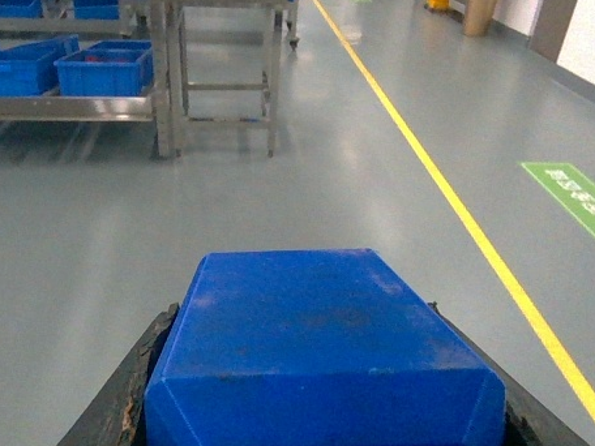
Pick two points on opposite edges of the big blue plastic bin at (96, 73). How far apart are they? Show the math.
Real span ≈ 35.3 cm
Edges: (59, 73), (144, 73)
Apparent span = 144 - 59 = 85 px
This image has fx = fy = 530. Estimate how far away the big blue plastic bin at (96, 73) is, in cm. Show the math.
Distance = focal length × real span / apparent span = 530 × 35.3 / 85 = 220.1 cm
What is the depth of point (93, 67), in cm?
222.9
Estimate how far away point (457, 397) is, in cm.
6.9
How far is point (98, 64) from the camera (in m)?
2.23
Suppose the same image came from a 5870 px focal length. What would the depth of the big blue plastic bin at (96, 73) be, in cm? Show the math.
Distance = focal length × real span / apparent span = 5870 × 35.3 / 85 = 2437.8 cm
